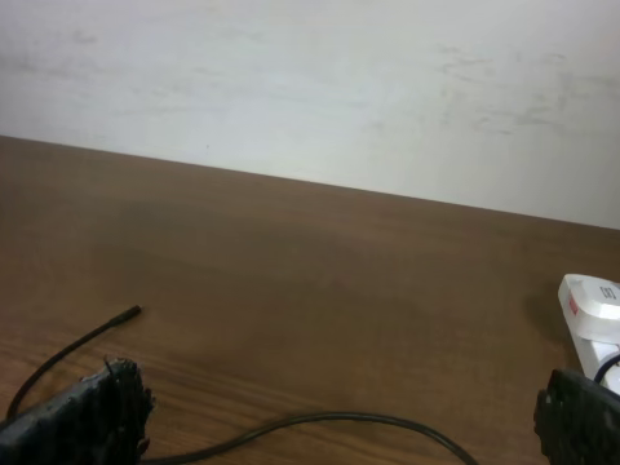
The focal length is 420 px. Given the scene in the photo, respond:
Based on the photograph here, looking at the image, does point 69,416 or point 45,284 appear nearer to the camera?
point 69,416

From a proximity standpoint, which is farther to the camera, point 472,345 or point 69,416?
point 472,345

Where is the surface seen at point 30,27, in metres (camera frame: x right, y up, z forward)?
(-0.425, 0.313, 0.675)

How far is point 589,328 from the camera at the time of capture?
314mm

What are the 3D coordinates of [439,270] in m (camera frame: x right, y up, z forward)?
(0.143, -0.042, 0.450)

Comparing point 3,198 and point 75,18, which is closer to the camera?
point 3,198

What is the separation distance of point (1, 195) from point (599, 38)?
0.774m

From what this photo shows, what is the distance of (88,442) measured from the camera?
0.080 m

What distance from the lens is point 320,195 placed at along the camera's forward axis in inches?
24.28

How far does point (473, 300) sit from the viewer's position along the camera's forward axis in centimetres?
40.3

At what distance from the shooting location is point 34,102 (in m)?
0.736

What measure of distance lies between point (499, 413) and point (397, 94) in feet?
1.387

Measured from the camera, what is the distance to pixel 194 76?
635 millimetres

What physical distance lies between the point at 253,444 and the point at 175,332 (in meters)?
0.129

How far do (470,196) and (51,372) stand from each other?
1.743 ft

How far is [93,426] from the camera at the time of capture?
0.081m

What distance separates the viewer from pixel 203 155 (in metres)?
0.693

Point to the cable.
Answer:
(337,416)
